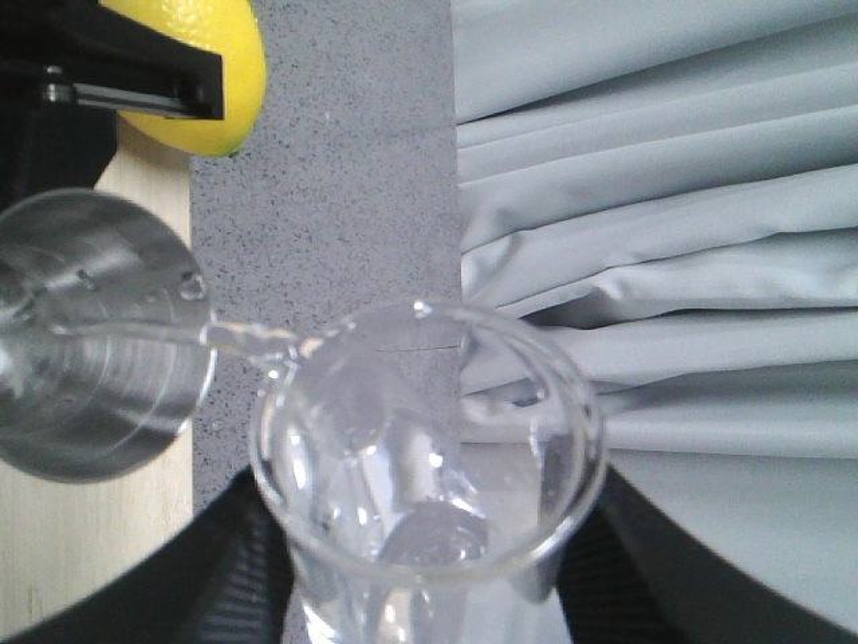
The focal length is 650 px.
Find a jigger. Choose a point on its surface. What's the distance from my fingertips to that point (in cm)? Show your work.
Where the fingertips would meet: at (437, 486), depth ≈ 11.7 cm
Jigger: at (97, 405), depth ≈ 12.3 cm
Ahead = object depth − fingertip depth = 12.3 − 11.7 = 0.6 cm
Right of the fingertips ≈ -6.3 cm
Down from the fingertips ≈ -1.4 cm
Straight-line distance = √(ahead² + right² + down²) = √(0.6² + (-6.3)² + (-1.4)²) = 6.5 cm
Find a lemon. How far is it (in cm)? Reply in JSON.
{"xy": [221, 27], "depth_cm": 23.6}
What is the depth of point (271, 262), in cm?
37.1
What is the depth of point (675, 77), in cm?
53.6
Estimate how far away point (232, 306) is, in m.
0.34
